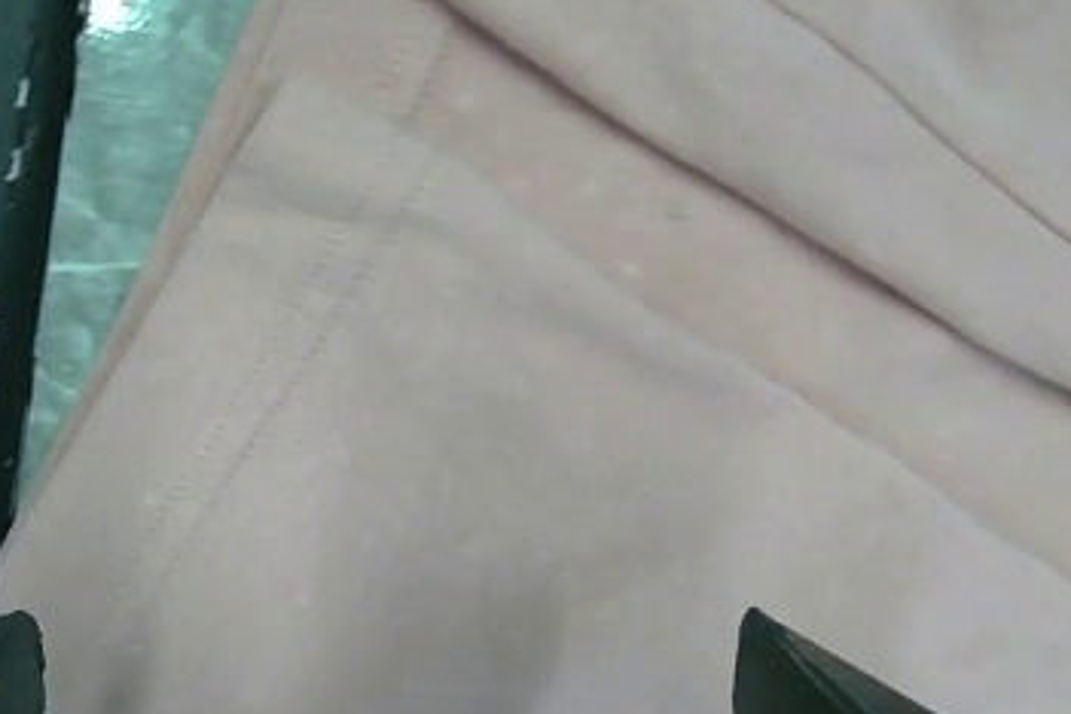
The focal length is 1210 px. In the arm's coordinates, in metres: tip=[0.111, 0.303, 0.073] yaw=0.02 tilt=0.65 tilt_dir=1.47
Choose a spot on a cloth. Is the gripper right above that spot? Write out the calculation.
Cloth: at (471, 404)
Where the gripper would land: (364, 523)
Error right in the picture: about 0.018 m
Error up in the picture: about 0.021 m
Picture right, in the arm's axes = (cos(yaw), sin(yaw)) = (cos(0.02), sin(0.02)) = (1.000, 0.020)
Picture up, in the arm's axes = (-sin(yaw), cos(yaw)) = (-0.020, 1.000)
Move = error right * picture right + error up * picture up = 0.018 * (1.000, 0.020) + 0.021 * (-0.020, 1.000) = (0.018, 0.021) m
New position = tip + move = (0.111, 0.303) + (0.018, 0.021) = (0.129, 0.324) m
Distance to move = sqrt(0.018^2 + 0.021^2) = 0.028 m
Lined up (within 0.02 m)? 0.028 >= 0.02, so no
